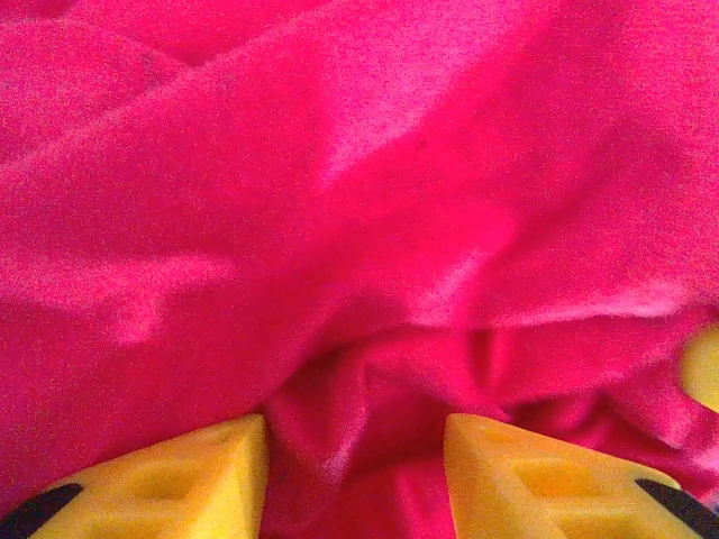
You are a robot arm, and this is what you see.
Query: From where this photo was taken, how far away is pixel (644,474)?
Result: around 2.6 in
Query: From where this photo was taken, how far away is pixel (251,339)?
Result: around 3.1 in
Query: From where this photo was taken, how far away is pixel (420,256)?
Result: around 3.0 in
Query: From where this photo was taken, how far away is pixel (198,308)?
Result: around 2.9 in
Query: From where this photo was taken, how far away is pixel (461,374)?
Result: around 3.5 in
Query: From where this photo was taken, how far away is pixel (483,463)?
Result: around 2.7 in
